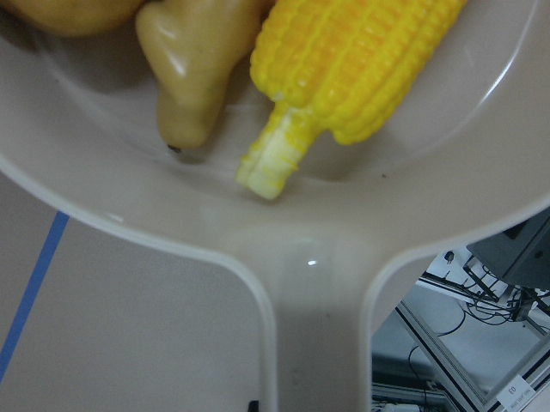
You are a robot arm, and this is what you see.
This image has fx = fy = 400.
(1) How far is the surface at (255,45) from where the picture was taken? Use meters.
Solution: 0.140 m
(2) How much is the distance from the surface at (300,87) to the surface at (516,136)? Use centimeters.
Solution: 8.0 cm
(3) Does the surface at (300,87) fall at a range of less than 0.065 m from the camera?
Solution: no
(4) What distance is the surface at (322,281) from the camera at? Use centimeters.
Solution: 11.7 cm
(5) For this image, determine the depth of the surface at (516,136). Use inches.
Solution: 5.6 in
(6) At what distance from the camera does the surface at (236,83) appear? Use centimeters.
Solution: 15.6 cm
